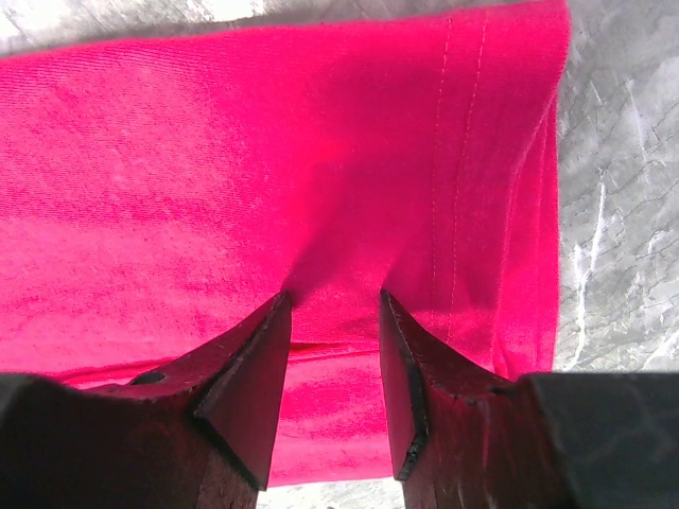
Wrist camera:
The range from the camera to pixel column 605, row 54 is 9.9 cm.
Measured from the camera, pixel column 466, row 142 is 10.9 cm away.
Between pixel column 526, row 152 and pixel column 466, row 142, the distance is 1.7 cm.
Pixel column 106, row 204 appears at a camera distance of 13.4 cm.
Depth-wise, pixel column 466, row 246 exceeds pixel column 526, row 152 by 2.2 cm.
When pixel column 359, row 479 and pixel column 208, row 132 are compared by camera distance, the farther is pixel column 359, row 479.
